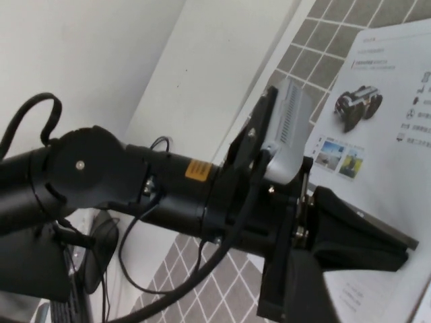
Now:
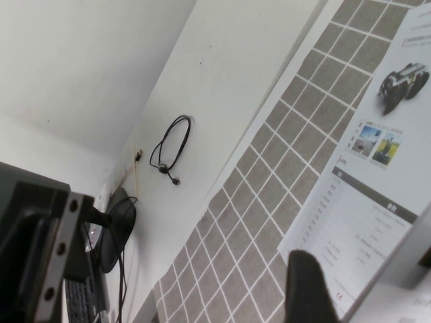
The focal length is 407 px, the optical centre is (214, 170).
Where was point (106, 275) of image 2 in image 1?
[90, 296]
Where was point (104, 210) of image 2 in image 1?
[87, 233]
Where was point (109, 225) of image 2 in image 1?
[92, 247]
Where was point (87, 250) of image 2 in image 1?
[71, 273]
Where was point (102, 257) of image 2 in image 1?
[85, 279]
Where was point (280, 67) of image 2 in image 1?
[249, 87]
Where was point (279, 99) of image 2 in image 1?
[248, 117]
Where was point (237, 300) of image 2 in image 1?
[212, 308]
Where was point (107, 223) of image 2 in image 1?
[89, 244]
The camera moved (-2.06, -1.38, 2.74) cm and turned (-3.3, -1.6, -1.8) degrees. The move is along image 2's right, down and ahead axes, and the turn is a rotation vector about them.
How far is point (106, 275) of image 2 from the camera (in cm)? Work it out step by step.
Match in image 1: (90, 296)
Lens distortion: small
Without the rotation = (90, 296) rotated by (3.3, 1.6, 1.8) degrees = (101, 266)
Parallax in y = 266 - 275 = -9 px, too small to triangulate
Depth by eye ≈ 95.6 cm
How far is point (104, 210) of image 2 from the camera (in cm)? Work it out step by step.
Match in image 1: (87, 233)
Lens distortion: small
Without the rotation = (87, 233) rotated by (3.3, 1.6, 1.8) degrees = (99, 205)
Parallax in x = 99 - 104 = -5 px, too small to triangulate
Depth by eye ≈ 116.1 cm
